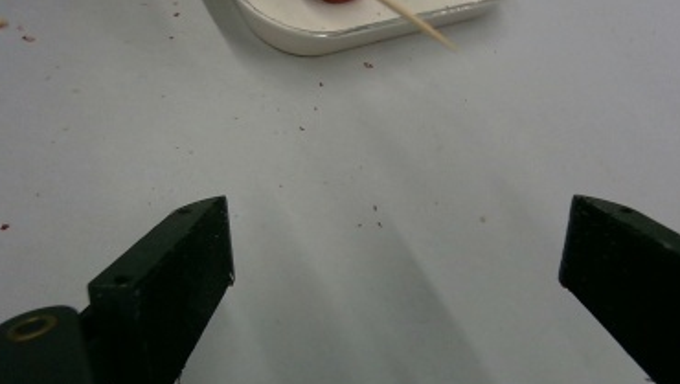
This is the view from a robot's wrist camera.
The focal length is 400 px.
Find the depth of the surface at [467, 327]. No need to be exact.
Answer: Maybe 13 cm.
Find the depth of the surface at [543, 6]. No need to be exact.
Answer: Maybe 23 cm.
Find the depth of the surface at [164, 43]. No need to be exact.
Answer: Maybe 15 cm.
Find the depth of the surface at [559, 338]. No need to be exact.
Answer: Maybe 14 cm.
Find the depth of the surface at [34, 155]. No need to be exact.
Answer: Maybe 12 cm.
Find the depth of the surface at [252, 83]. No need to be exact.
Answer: Maybe 15 cm.
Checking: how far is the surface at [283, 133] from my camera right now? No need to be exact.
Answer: It's about 15 cm away.
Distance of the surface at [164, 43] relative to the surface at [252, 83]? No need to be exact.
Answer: Roughly 3 cm in a straight line.
